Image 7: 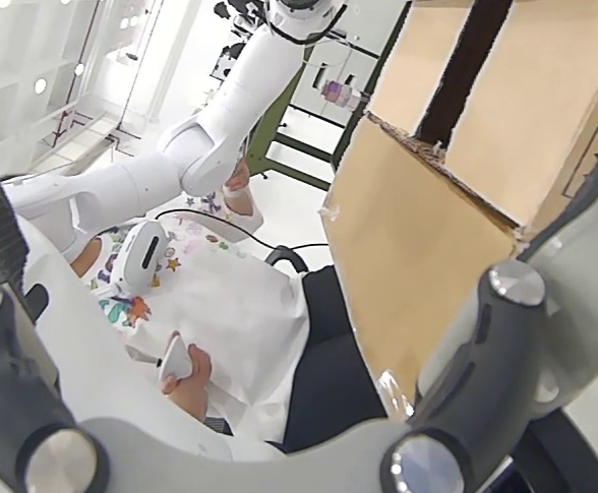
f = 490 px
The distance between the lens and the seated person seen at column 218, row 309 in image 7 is 1.00 m.
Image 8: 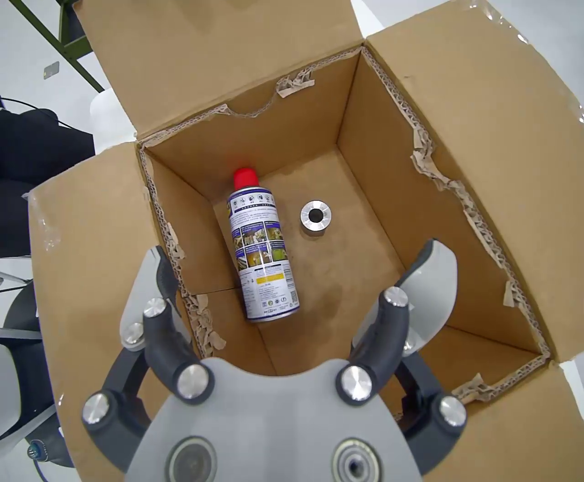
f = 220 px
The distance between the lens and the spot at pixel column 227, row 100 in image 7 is 0.71 m.
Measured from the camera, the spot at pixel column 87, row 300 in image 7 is 0.51 m away.
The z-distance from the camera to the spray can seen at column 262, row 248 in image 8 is 0.25 m.
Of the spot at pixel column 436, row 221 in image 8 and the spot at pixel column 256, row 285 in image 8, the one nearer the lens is the spot at pixel column 436, row 221 in image 8.
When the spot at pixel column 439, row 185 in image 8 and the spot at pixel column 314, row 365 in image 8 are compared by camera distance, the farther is the spot at pixel column 314, row 365 in image 8.
